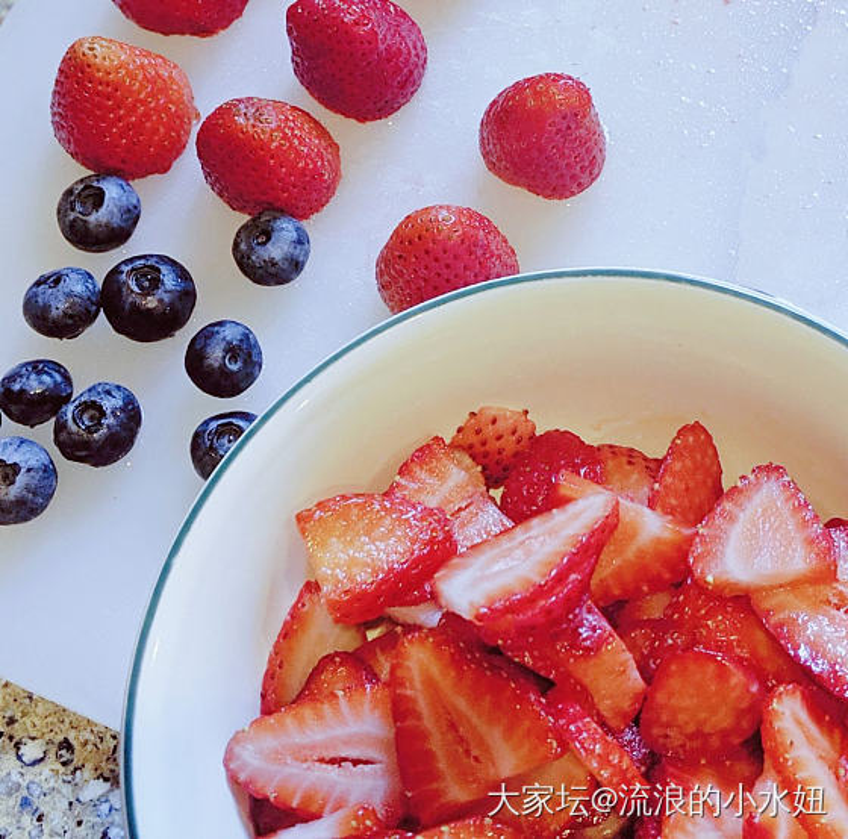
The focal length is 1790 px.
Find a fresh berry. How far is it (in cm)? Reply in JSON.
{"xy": [373, 552], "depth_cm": 29.8}
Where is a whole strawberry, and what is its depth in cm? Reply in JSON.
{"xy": [121, 108], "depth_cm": 35.0}
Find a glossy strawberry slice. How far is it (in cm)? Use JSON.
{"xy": [321, 754], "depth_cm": 29.3}
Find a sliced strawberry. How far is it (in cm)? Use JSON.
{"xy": [461, 724], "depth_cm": 29.0}
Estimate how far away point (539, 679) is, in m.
0.299
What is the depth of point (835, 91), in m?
0.359
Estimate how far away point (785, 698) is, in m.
0.286
